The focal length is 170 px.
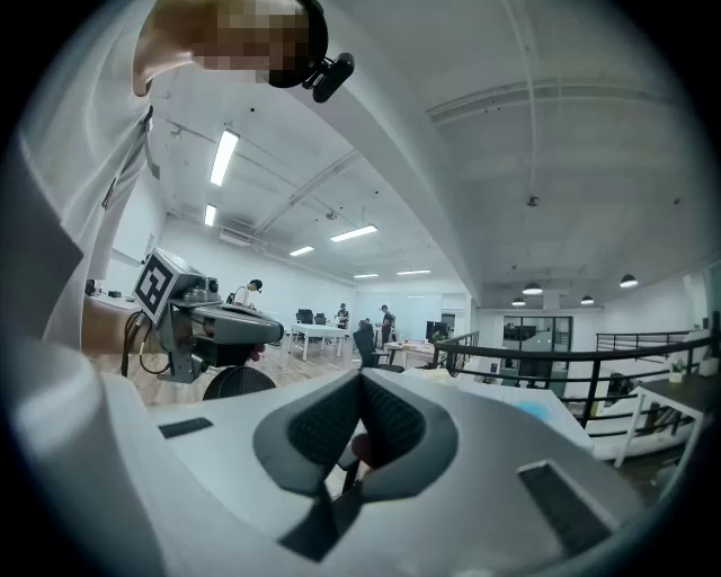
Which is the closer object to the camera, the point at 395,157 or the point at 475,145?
the point at 395,157

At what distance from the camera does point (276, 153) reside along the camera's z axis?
212.8 centimetres

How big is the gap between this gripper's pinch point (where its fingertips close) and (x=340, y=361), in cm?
374.1

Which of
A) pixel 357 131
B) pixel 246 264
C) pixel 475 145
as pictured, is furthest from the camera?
pixel 246 264

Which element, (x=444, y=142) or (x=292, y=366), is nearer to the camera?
(x=444, y=142)

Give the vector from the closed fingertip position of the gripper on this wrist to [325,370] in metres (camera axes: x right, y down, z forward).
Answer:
(-0.659, 1.442, 2.796)

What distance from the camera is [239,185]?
9.135 feet

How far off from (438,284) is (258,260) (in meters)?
5.804

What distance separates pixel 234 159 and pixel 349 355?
4709 millimetres

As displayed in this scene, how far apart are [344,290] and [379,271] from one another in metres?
1.575

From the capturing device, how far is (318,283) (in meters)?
5.982

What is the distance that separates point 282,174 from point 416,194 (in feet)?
8.566

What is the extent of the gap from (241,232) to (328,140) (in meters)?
3.855

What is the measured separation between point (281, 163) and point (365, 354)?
339.6 centimetres

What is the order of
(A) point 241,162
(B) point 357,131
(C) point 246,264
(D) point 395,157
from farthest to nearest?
(C) point 246,264 > (A) point 241,162 > (D) point 395,157 > (B) point 357,131

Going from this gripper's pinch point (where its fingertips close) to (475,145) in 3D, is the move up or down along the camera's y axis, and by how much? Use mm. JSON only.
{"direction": "up", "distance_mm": 1912}

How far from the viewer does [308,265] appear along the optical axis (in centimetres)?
564.4

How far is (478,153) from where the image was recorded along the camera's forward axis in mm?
1667

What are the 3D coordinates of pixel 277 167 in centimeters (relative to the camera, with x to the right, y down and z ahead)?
(-145.8, -211.3, 242.4)

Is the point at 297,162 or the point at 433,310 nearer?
the point at 297,162

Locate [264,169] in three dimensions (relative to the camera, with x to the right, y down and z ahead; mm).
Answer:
(-1745, -2136, 2446)

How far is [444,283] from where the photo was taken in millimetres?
5284

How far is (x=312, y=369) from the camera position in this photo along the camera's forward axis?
2.888 m

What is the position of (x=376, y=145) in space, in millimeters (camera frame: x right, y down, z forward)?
(99, -916, 904)

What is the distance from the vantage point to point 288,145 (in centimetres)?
200.1

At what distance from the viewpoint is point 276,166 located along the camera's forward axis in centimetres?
239.7

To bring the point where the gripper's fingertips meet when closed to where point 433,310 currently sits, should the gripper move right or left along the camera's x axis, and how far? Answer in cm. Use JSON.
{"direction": "right", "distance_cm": 227.7}
